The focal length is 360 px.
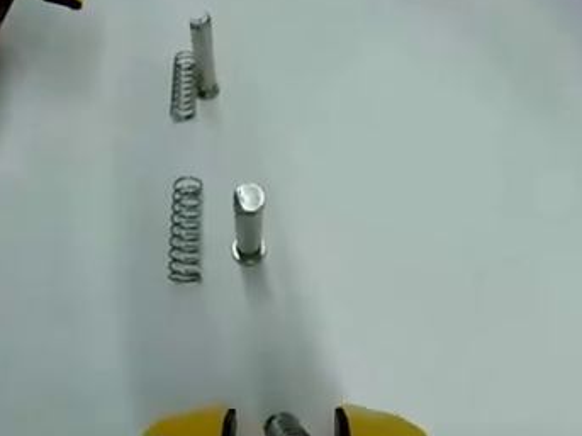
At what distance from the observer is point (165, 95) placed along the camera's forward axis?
8.56 inches

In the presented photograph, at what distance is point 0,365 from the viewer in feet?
0.45

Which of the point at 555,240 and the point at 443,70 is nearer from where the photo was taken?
the point at 555,240

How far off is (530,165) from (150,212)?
0.27 metres

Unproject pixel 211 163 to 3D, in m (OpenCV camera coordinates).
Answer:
(-0.045, -0.031, 0.199)

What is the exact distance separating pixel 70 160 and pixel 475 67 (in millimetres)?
331

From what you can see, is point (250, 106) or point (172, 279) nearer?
point (172, 279)

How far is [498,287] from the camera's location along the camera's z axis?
0.617ft

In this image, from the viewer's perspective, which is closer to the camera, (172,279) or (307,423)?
(307,423)

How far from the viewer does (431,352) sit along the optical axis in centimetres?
16.8

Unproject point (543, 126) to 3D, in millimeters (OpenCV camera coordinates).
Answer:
(229, -89, 260)

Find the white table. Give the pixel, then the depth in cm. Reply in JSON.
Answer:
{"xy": [479, 228], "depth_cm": 20.3}

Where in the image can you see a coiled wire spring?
(185,228)

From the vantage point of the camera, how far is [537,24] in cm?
36.0

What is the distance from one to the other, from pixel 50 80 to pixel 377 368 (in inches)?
11.78

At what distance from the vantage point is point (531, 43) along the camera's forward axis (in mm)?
328

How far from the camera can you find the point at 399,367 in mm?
163

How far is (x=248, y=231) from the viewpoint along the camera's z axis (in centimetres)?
14.1

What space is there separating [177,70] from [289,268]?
15.4cm
